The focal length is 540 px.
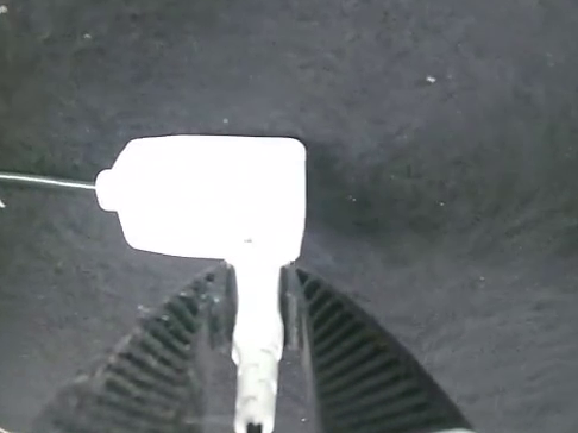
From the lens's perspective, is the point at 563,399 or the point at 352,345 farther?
the point at 563,399

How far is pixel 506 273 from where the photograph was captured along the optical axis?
0.539 feet

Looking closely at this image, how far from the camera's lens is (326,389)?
0.304 feet

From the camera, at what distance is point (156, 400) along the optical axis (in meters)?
0.09

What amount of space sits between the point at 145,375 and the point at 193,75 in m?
0.08

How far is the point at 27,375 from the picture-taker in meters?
0.22

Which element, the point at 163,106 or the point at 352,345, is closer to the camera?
the point at 352,345

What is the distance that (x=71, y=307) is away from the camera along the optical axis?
0.19 metres

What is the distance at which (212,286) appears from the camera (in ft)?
0.40

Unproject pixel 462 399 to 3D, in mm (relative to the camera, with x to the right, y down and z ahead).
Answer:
(64, 68, 202)

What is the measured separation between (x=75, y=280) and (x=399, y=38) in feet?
0.43

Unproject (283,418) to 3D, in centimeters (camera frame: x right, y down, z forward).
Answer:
(-0.2, 8.2, 22.2)

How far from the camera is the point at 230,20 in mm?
127

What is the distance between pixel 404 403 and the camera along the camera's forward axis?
3.49 inches

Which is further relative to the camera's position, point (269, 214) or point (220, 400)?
point (220, 400)

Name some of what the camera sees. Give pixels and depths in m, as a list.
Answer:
- white outlet block [212, 196]: 0.136 m
- white two-prong plug [257, 349]: 0.122 m

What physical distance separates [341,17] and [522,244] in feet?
0.28

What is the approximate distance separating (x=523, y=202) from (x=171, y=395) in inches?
4.24
